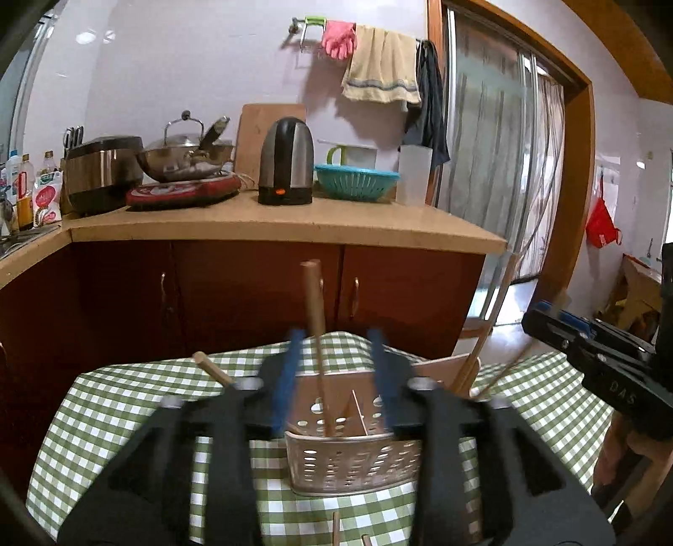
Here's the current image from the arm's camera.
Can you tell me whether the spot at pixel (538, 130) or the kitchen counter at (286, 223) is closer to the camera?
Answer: the kitchen counter at (286, 223)
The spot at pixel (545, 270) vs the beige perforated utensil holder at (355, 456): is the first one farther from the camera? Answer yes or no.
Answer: yes
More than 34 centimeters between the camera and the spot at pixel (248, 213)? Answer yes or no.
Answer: yes
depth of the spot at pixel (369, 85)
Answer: about 78.3 centimeters
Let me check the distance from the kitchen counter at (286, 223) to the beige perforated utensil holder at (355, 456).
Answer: about 40.1 centimeters
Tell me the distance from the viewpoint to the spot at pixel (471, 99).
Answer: about 112.4 centimeters
